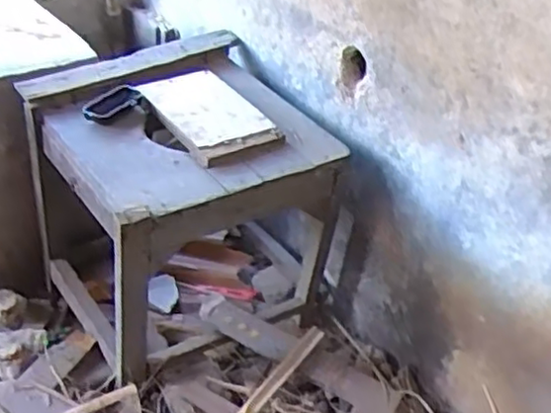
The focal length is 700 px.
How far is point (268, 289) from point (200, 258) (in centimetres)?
16.4

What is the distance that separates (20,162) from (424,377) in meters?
0.833

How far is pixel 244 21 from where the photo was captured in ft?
4.462

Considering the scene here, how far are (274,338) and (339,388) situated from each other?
147mm

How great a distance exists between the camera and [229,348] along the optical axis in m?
1.305

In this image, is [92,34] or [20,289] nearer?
[20,289]

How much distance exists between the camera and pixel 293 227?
1.311m

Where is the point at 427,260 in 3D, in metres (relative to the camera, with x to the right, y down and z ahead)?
(0.258, 0.091, 1.194)

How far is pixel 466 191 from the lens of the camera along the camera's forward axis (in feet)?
3.530

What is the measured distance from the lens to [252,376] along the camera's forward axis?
1.283 metres

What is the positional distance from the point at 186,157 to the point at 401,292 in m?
0.469

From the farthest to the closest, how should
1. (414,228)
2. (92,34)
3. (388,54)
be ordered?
1. (92,34)
2. (414,228)
3. (388,54)

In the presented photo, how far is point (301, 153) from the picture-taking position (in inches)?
46.10

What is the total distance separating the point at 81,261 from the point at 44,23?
0.509 m

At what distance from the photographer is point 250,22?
4.430 feet

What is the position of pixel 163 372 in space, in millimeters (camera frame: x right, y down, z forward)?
(-200, 298, 1237)

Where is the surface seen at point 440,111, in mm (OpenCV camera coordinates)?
(247, -143, 1054)

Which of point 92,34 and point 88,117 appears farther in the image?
point 92,34

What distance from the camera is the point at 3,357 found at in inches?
48.41

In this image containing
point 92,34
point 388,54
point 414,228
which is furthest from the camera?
point 92,34

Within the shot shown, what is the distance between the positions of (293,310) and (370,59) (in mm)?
544

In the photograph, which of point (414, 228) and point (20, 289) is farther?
point (20, 289)

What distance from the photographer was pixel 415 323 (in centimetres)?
127.1
